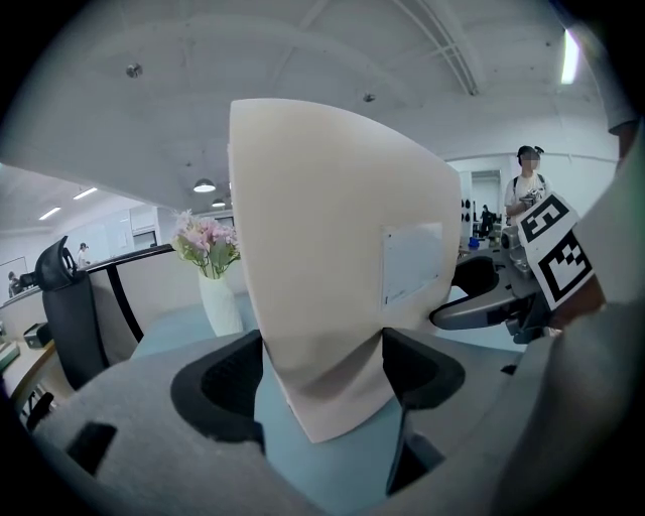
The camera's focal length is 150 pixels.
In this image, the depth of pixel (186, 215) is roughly 23 centimeters.
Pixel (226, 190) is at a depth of 537 centimeters.
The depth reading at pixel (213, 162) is 357 centimeters.
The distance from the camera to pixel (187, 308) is 47 centimeters.
